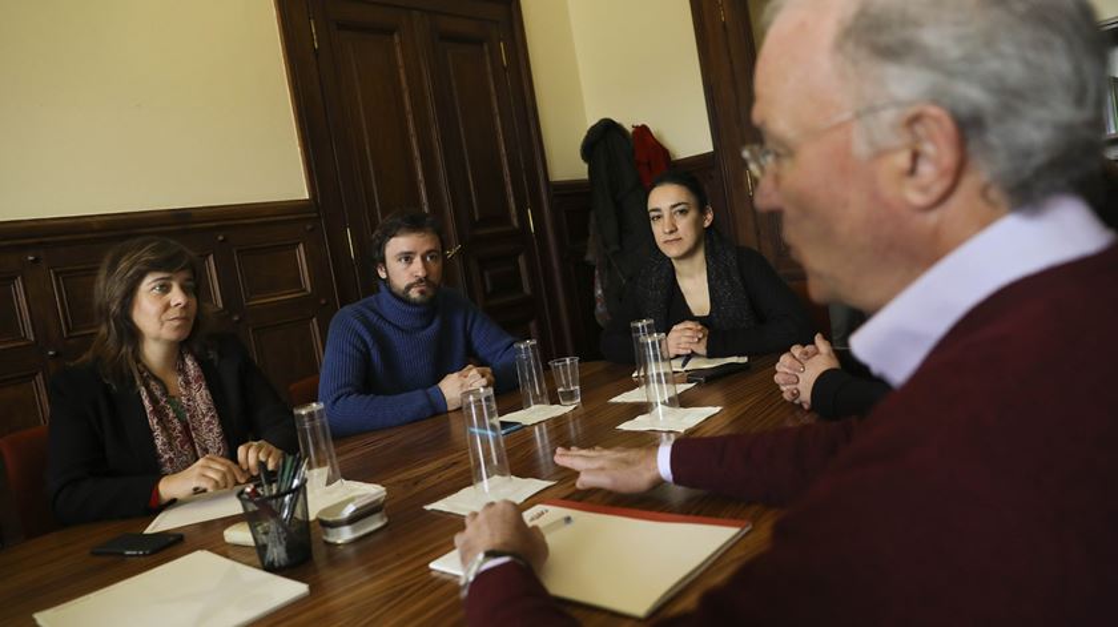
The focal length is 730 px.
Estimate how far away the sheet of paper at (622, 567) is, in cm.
85.9
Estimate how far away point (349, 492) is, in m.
1.334
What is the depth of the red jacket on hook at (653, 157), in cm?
446.5
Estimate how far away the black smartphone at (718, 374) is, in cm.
181.6
